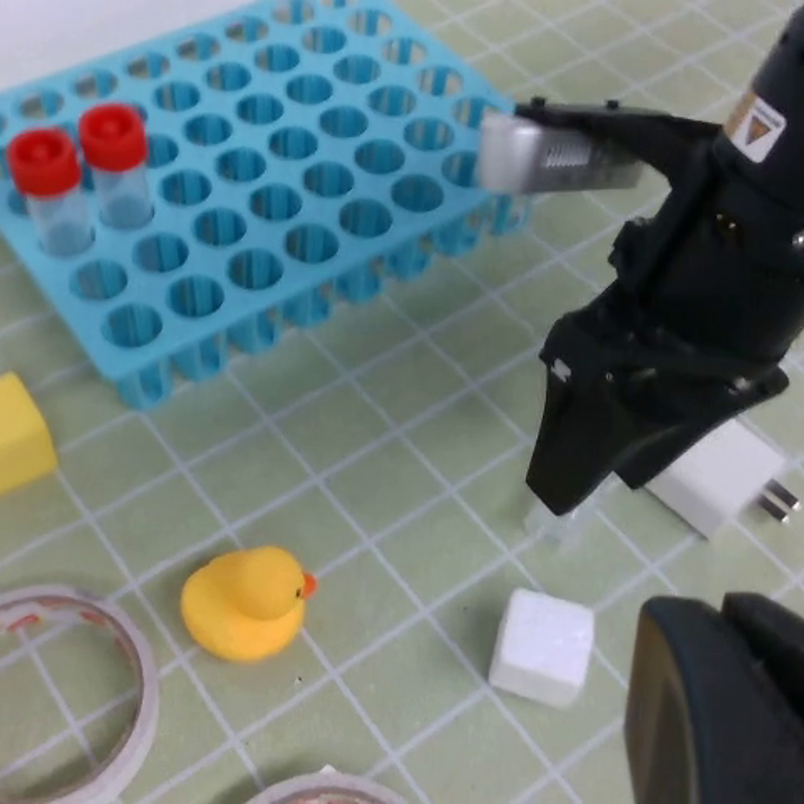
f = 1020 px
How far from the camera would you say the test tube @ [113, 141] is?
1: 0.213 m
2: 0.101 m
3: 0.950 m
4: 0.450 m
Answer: 4: 0.450 m
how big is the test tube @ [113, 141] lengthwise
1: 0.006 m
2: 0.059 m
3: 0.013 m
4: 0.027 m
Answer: 2: 0.059 m
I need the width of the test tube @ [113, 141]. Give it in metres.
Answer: 0.024 m
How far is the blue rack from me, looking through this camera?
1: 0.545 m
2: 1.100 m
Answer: 1: 0.545 m
